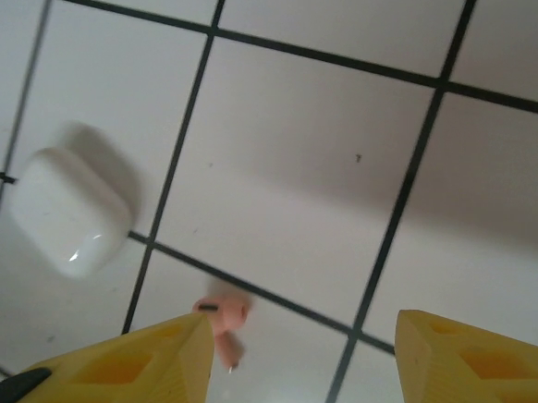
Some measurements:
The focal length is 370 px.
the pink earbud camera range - 15 centimetres
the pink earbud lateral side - Left
